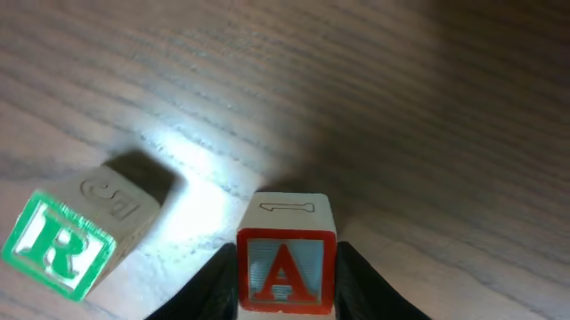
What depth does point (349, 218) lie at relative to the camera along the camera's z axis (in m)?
0.11

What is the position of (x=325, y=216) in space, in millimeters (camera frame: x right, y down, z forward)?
(14, 19, 96)

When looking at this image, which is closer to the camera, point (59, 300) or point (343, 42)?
point (343, 42)

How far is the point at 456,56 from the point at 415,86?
1.6cm

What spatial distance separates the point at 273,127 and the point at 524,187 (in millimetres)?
97

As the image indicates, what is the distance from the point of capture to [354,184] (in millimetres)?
111

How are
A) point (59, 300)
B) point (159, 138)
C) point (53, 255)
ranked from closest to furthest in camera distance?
1. point (53, 255)
2. point (159, 138)
3. point (59, 300)

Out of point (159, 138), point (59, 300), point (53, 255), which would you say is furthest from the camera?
point (59, 300)

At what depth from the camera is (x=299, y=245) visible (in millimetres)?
86

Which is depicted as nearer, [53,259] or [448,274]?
[53,259]

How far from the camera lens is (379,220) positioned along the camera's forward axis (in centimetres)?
11.4

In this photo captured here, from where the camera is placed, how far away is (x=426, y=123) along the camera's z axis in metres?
0.10

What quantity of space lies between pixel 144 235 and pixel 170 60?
0.07 metres

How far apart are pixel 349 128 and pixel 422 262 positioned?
0.209 feet

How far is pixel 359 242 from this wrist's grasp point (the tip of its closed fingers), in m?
0.04

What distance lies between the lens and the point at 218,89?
0.10 meters

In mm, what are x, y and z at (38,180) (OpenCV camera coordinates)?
(-99, 9, 117)

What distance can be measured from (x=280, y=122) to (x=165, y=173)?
0.05 m

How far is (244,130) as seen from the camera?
10.8 centimetres

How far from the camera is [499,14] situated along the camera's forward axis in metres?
0.10

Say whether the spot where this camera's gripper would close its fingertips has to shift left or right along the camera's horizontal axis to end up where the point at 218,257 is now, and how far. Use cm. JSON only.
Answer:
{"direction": "left", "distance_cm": 1.8}

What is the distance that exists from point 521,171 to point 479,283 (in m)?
0.05

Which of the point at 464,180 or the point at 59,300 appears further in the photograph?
the point at 59,300

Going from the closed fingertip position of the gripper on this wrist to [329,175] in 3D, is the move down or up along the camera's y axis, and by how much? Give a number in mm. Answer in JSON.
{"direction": "up", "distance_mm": 28}

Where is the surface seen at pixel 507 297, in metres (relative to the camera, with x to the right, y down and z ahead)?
(0.093, 0.058, 0.119)

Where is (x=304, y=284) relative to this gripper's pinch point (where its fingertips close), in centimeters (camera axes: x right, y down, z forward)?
(0.7, 0.3, -0.8)

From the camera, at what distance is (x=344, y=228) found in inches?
4.53
